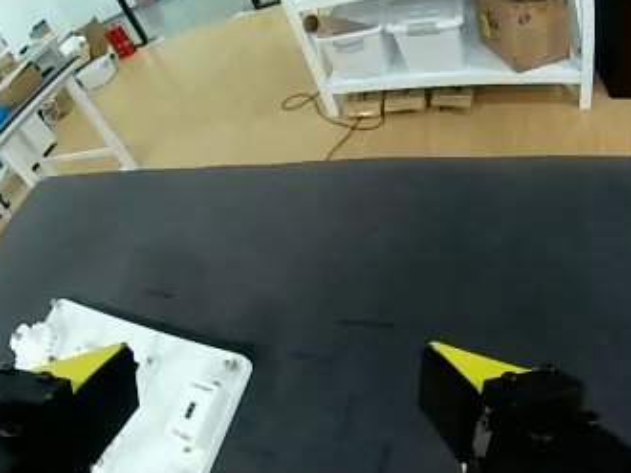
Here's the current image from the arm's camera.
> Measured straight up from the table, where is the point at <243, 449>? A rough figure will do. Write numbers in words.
Zero inches.
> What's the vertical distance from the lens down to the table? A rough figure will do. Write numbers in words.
Eleven inches.
